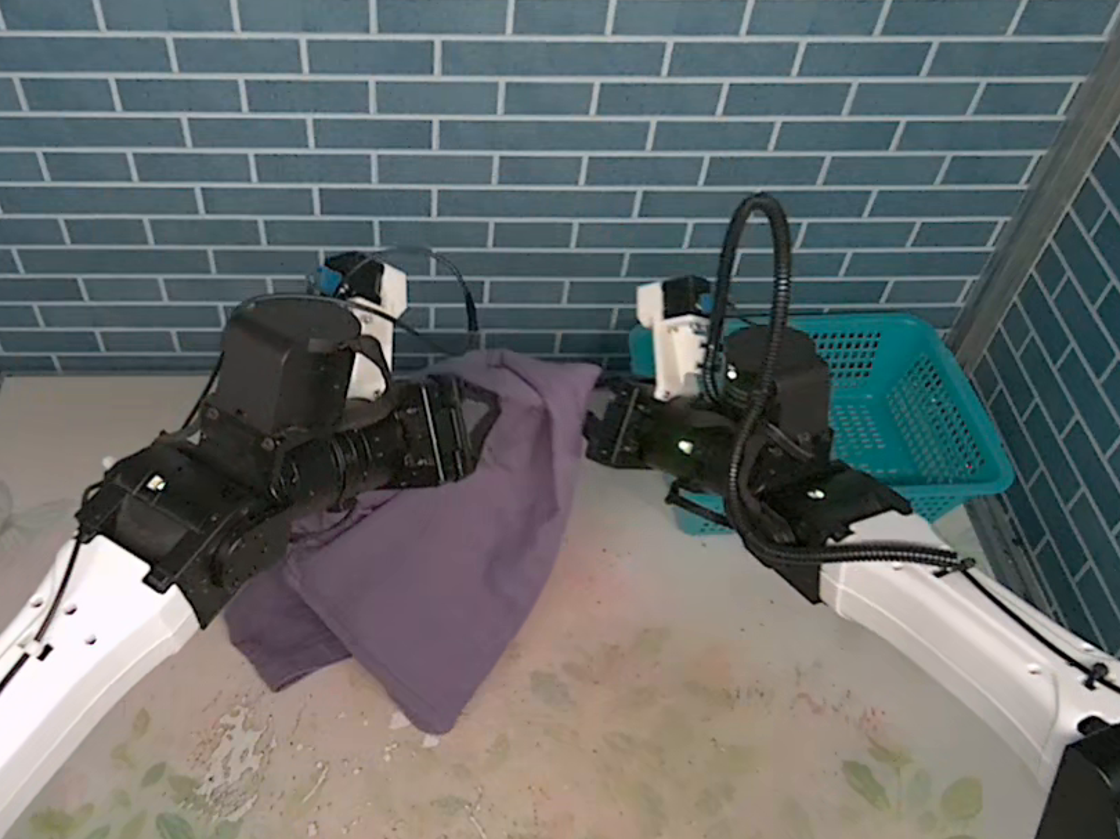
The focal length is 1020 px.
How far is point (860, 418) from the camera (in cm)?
120.4
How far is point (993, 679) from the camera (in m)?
0.518
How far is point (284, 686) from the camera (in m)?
0.957
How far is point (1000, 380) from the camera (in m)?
1.186
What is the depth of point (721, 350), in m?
0.658
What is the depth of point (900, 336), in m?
1.166
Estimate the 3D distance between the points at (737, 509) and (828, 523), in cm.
5.7
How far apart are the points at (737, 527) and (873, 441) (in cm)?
62.8
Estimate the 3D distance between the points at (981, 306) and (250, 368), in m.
0.993
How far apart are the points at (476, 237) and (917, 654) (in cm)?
68.8
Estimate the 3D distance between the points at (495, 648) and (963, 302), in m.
0.728
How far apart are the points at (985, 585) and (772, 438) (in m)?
0.149
